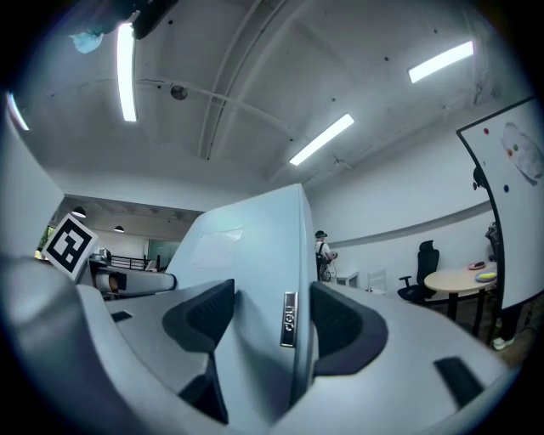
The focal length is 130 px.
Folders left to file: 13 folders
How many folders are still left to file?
13 folders
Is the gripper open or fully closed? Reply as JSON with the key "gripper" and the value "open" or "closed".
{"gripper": "open"}
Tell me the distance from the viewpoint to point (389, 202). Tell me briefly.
Looking through the camera, point (389, 202) is about 2.04 m away.
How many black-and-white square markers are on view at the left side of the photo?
There is one black-and-white square marker.
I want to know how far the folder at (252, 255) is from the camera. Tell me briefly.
Seen from the camera, the folder at (252, 255) lies at a depth of 0.12 m.
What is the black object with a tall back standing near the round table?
It is a black office chair.
